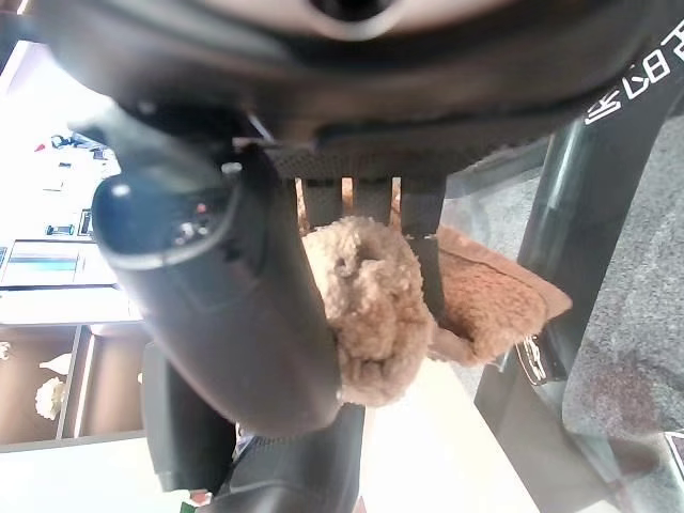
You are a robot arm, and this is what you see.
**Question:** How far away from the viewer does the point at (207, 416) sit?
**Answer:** 153 millimeters

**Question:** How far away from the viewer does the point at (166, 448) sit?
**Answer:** 146 millimeters

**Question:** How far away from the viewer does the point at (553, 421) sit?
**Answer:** 307 millimeters

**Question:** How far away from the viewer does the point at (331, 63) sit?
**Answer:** 43 millimeters

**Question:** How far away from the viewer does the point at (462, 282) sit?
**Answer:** 125 millimeters

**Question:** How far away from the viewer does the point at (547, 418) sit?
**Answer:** 311 millimeters

